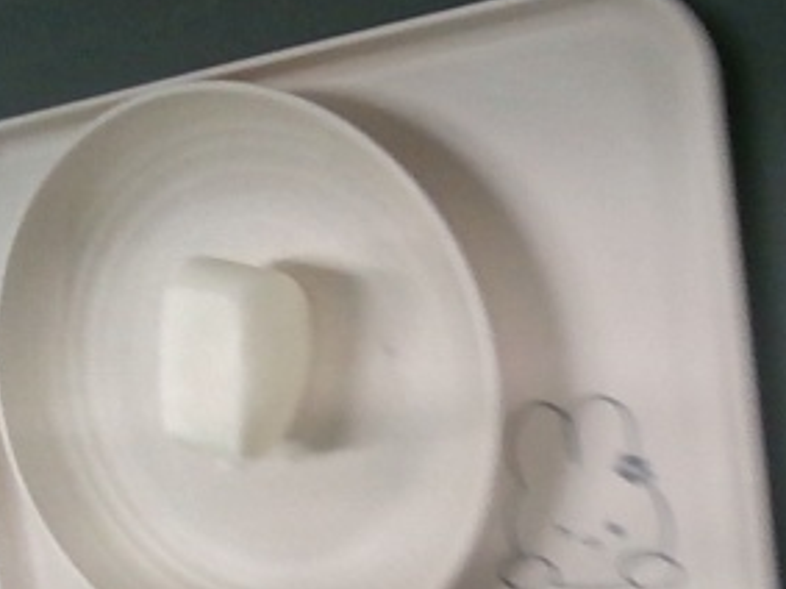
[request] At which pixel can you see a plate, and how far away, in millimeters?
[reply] [93, 429], 400 mm
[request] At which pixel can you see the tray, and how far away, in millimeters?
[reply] [642, 234], 317 mm
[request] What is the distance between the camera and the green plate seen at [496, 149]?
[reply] The camera can't see the green plate from here.
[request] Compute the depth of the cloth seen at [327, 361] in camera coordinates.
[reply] I can't see the cloth here.
